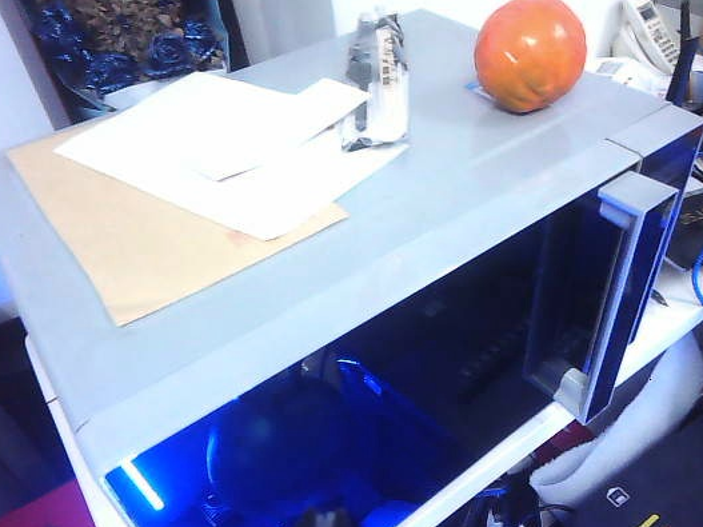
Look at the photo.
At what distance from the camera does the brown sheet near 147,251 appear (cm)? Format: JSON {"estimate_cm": 35.4}
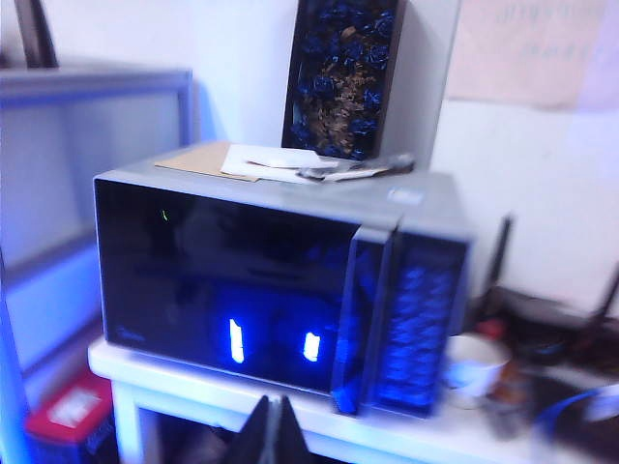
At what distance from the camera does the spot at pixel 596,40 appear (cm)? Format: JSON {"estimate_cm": 73.2}
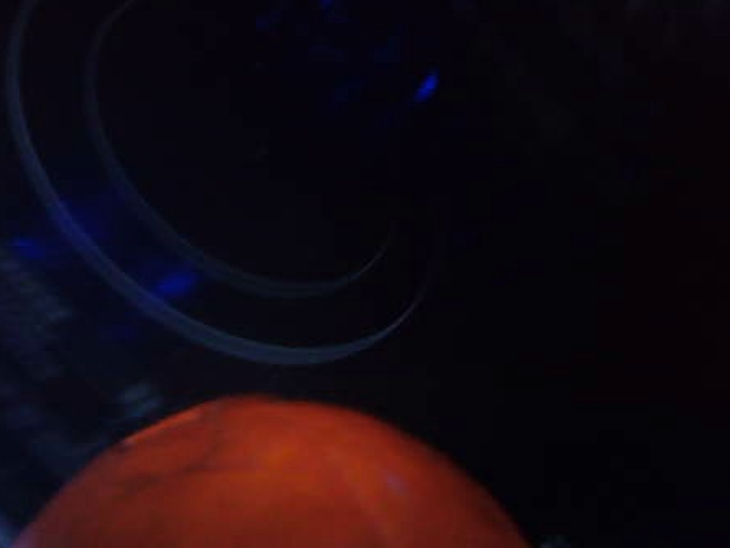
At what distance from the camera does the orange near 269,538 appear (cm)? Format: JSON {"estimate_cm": 7.9}
